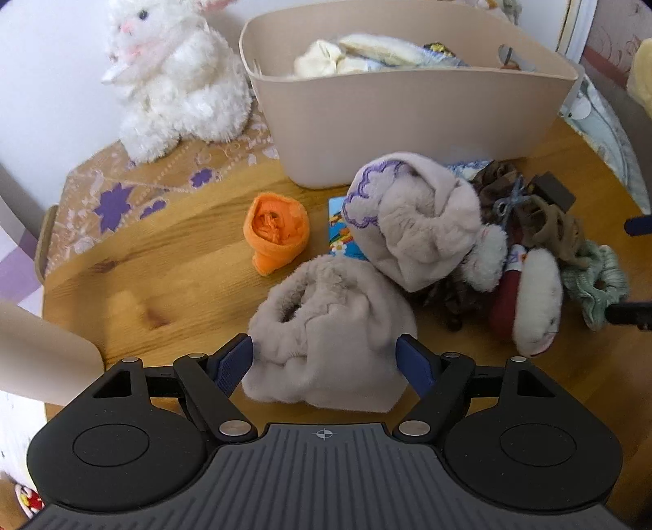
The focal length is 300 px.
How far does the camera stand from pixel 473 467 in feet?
0.146

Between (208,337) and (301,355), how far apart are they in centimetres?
10.4

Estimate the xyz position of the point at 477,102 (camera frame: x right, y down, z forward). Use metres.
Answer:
(0.111, -0.118, 0.176)

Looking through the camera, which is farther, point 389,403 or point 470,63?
point 470,63

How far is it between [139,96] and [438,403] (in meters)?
0.358

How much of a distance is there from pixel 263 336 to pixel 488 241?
14.1 cm

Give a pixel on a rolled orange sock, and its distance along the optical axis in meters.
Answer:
[277, 235], 0.224 meters

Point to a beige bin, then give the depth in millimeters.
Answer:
(408, 118), 186 millimeters

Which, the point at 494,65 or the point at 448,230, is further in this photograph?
the point at 494,65

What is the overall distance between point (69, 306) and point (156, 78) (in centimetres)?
25.1

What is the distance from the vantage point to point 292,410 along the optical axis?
180 millimetres

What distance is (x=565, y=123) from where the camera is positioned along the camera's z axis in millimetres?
302

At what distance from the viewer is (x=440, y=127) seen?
198mm

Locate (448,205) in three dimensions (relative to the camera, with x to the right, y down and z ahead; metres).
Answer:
(0.060, -0.030, 0.136)

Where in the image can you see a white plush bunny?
(175, 76)

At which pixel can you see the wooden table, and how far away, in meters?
(171,277), 0.235 meters

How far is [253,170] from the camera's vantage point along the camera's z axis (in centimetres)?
28.2

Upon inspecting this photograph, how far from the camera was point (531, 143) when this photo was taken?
0.768ft

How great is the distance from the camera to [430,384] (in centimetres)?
9.7

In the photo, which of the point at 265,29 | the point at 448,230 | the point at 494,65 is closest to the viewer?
the point at 448,230

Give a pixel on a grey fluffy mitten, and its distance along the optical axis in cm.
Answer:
(330,325), 13.6 cm

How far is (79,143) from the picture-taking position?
322 millimetres
